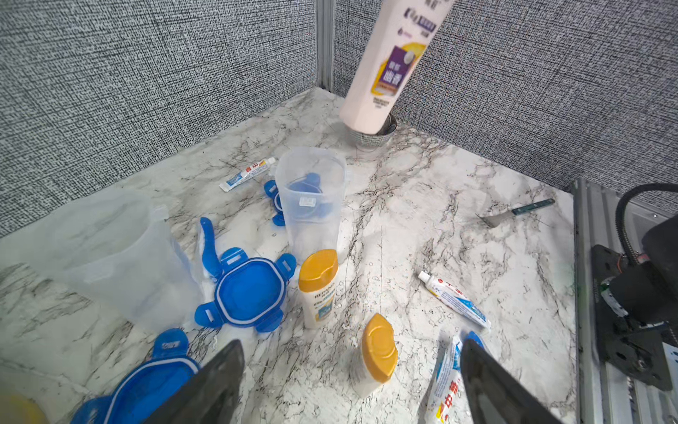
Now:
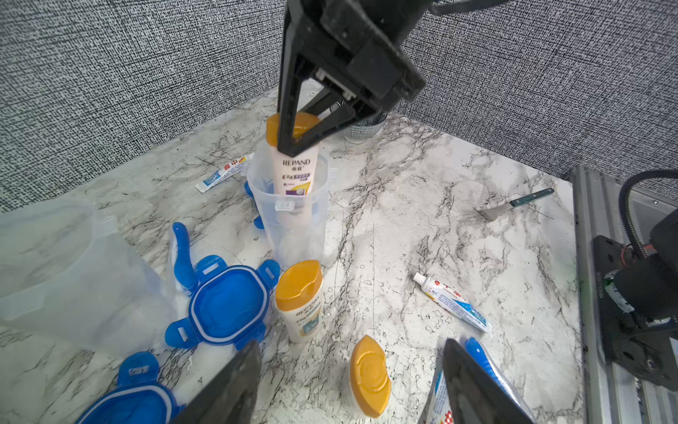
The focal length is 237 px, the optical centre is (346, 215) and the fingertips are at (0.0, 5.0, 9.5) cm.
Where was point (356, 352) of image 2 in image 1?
[368, 327]
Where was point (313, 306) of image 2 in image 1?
[329, 291]
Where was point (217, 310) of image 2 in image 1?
[239, 296]
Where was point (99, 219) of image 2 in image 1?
[154, 206]
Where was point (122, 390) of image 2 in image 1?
[157, 360]
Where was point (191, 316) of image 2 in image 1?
[217, 300]
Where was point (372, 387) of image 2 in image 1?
[382, 355]
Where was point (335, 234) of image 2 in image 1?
[346, 234]
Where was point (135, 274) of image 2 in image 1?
[174, 257]
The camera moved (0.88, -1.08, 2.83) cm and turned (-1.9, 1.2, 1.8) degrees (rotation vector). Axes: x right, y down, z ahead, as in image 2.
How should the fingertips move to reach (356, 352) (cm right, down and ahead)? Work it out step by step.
Same point in image 1: (368, 327)
Lens distortion: small
Corrected for the turn = (368, 327) rotated by (1.9, -1.2, -1.8) degrees = (366, 317)
Disparity in y = 317 - 352 = -35 px
Pixels from centre = 317 - 215 = 102 px
Depth = (focal length * move down - pixels from centre * move ahead) / disparity = (237 * (-1.08) - 102 * 2.83) / (-35) = (-255.96 - 288.66) / (-35) = -544.62 / (-35) = 15.6 cm
Right of the camera ≈ 0.7 cm
Down from the camera ≈ 8.4 cm
From the fingertips = (right, down, depth) - fingertips = (0.7, 8.4, 15.6) - (0.0, 5.0, 9.5) = (0.7, 3.4, 6.1) cm
Would closing now pinch that exact spot? no
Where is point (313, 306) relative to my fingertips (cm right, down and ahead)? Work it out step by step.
Same point in image 1: (329, 291)
Lens distortion: small
Corrected for the turn = (329, 291) rotated by (1.9, -1.2, -1.8) degrees = (326, 283)
Disparity in y = 283 - 306 = -23 px
Pixels from centre = 283 - 215 = 68 px
Depth = (focal length * move down - pixels from centre * move ahead) / disparity = (237 * (-1.08) - 68 * 2.83) / (-23) = (-255.96 - 192.44) / (-23) = -448.4 / (-23) = 19.5 cm
Right of the camera ≈ -2.7 cm
Down from the camera ≈ 7.0 cm
From the fingertips = (right, down, depth) - fingertips = (-2.7, 7.0, 19.5) - (0.0, 5.0, 9.5) = (-2.7, 2.0, 10.0) cm
Would closing now pinch that exact spot? no
